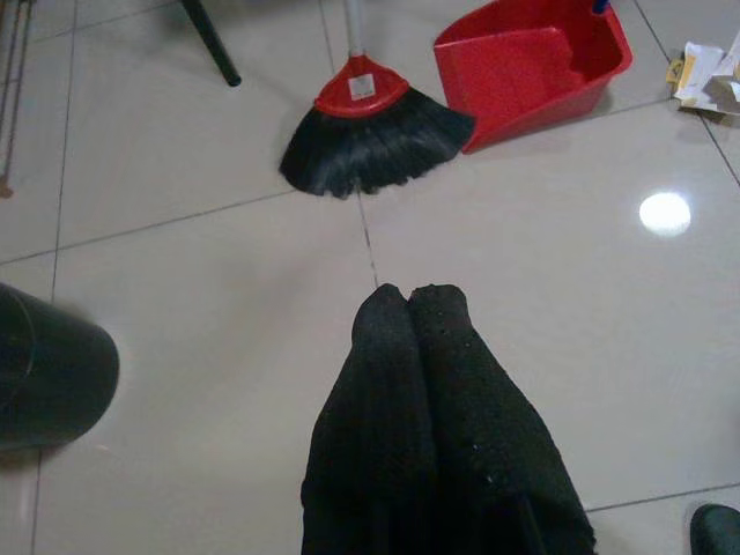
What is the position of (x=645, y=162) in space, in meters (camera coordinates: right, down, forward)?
(0.417, -0.179, 0.713)

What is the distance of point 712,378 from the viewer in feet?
1.99

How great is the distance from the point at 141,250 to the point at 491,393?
0.85m

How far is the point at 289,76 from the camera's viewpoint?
87.6 centimetres

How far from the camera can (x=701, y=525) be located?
0.56m

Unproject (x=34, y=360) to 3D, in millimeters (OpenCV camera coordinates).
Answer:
(-441, 106, 588)

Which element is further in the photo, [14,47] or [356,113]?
[14,47]

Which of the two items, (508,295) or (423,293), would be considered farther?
(508,295)

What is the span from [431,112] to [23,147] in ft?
2.67

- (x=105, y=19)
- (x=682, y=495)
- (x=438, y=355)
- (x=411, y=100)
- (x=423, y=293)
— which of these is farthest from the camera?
(x=105, y=19)

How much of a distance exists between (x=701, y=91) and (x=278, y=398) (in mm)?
807

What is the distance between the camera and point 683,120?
28.50 inches

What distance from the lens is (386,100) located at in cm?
72.3

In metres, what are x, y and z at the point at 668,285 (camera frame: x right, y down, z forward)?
(0.413, 0.010, 0.652)

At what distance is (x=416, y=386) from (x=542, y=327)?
0.64 m

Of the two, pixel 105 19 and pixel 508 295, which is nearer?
pixel 508 295

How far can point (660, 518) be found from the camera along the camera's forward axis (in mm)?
569

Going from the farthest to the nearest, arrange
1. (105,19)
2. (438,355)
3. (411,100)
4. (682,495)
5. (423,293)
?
(105,19) > (411,100) > (682,495) > (423,293) > (438,355)

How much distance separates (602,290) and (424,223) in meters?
0.28

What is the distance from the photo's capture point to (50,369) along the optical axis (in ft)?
2.01

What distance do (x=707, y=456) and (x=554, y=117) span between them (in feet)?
1.70

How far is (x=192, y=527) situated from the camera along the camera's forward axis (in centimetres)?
64.9

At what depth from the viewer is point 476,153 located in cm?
76.2
